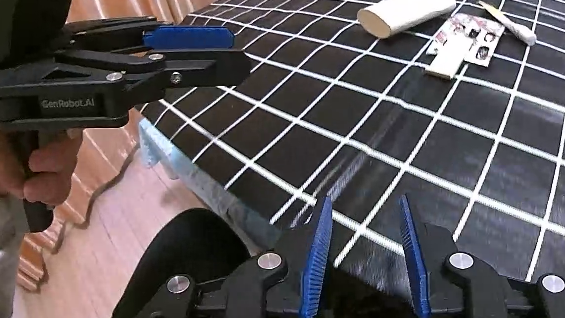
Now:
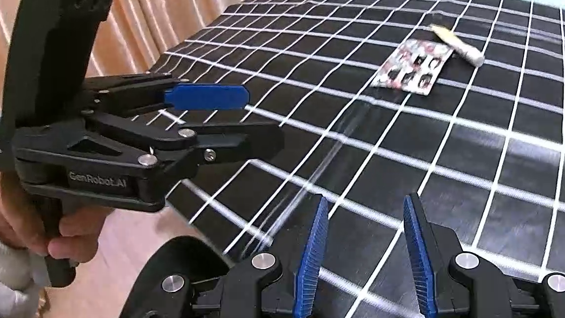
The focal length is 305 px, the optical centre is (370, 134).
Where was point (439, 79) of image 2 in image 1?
[495, 53]
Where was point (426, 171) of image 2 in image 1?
[493, 141]
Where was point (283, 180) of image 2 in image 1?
[338, 143]
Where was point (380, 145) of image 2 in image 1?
[443, 113]
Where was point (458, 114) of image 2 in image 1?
[518, 88]
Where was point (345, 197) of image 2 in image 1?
[410, 164]
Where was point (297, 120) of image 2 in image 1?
[348, 83]
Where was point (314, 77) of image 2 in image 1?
[363, 42]
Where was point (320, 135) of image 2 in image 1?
[376, 99]
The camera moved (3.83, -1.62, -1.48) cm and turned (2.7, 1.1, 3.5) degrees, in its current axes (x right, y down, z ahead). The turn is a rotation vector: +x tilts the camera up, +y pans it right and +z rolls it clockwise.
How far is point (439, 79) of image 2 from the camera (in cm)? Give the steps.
Match in image 1: (495, 53)
Lens distortion: too large to triangulate
Estimated depth: about 26.6 cm
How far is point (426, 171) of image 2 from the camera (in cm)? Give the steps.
Match in image 1: (493, 141)
Lens distortion: too large to triangulate
Estimated depth: about 19.9 cm
